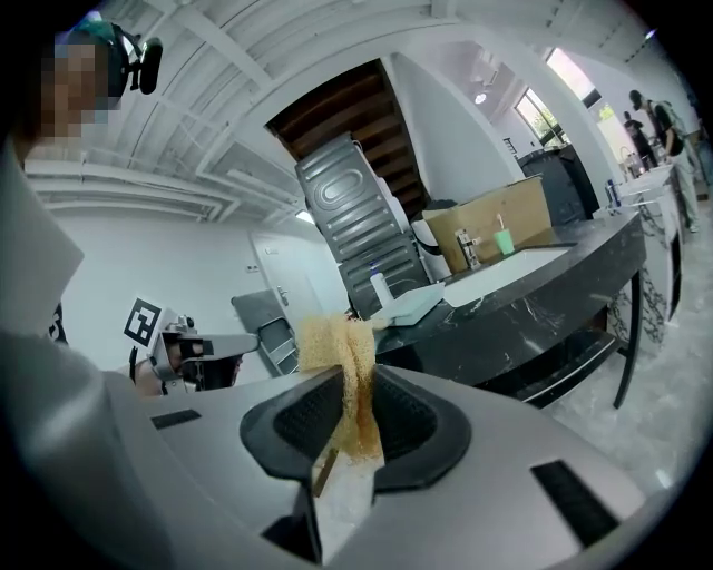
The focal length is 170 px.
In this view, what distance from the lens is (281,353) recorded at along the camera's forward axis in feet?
5.917

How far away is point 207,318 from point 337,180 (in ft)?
5.814

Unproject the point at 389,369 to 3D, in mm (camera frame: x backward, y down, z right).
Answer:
(-98, 54, 19)

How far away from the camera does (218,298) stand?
1552mm

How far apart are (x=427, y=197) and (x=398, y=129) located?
1.166m

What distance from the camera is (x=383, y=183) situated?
3.627 ft

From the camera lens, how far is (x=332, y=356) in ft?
0.370

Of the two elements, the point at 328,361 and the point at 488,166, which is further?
the point at 488,166

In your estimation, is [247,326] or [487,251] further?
[247,326]

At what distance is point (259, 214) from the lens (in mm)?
2558

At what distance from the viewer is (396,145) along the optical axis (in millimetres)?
1670

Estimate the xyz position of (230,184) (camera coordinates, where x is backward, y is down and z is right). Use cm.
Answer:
(-147.2, -113.9, -147.2)

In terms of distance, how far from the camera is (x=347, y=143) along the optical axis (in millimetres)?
979

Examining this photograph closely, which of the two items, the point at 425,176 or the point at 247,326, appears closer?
the point at 247,326

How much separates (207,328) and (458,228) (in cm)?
217.5

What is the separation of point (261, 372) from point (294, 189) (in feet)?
8.726

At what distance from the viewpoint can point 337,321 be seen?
0.119 meters

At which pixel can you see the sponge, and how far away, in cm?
[340, 351], 11.1 cm
